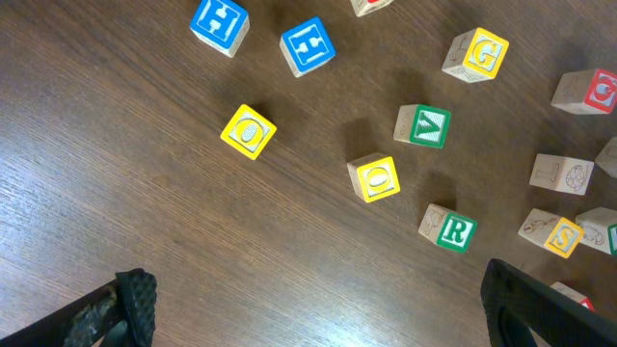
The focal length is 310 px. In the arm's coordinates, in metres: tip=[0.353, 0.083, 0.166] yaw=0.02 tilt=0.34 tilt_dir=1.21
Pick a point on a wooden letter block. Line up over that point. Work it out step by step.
Wooden letter block: pixel (585, 96)
Spot straight below the gripper: (280, 184)
Offset right in the picture ≈ 0.254 m
Offset up in the picture ≈ 0.077 m
Picture right, in the arm's axes = (cos(yaw), sin(yaw)) = (cos(0.02), sin(0.02)) = (1.000, 0.020)
Picture up, in the arm's axes = (-sin(yaw), cos(yaw)) = (-0.020, 1.000)
Move = offset right × picture right + offset up × picture up = 0.254 × (1.000, 0.020) + 0.077 × (-0.020, 1.000) = (0.252, 0.082) m
New position = tip + move = (0.353, 0.083) + (0.252, 0.082) = (0.605, 0.165) m
Distance to move = √(0.252² + 0.082²) = 0.265 m
Lined up before moving (within 0.02 m)? 0.265 ≥ 0.02, so no
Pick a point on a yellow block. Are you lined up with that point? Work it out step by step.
Yellow block: pixel (249, 130)
Spot straight below the gripper: (280, 184)
Offset right in the picture ≈ -0.024 m
Offset up in the picture ≈ 0.045 m
Picture right, in the arm's axes = (cos(yaw), sin(yaw)) = (cos(0.02), sin(0.02)) = (1.000, 0.020)
Picture up, in the arm's axes = (-sin(yaw), cos(yaw)) = (-0.020, 1.000)
Move = offset right × picture right + offset up × picture up = -0.024 × (1.000, 0.020) + 0.045 × (-0.020, 1.000) = (-0.025, 0.045) m
New position = tip + move = (0.353, 0.083) + (-0.025, 0.045) = (0.328, 0.128) m
Distance to move = √((-0.025)² + 0.045²) = 0.051 m
Lined up (within 0.02 m)? 0.051 ≥ 0.02, so no
